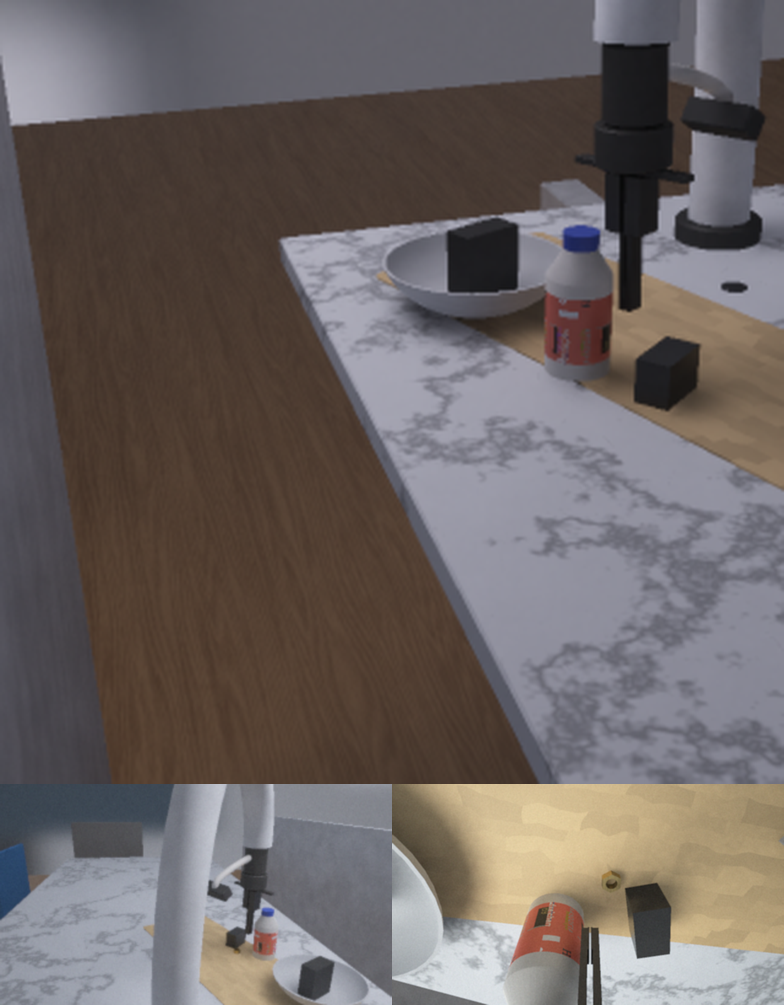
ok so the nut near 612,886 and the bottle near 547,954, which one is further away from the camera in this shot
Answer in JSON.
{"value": "nut"}
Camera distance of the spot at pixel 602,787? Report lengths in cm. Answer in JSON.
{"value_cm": 16.1}
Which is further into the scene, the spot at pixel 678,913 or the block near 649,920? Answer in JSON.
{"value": "spot at pixel 678,913"}
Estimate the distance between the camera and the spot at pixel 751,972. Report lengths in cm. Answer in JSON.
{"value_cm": 28.1}
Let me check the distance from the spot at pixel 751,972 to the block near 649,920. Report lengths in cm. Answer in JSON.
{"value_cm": 20.2}
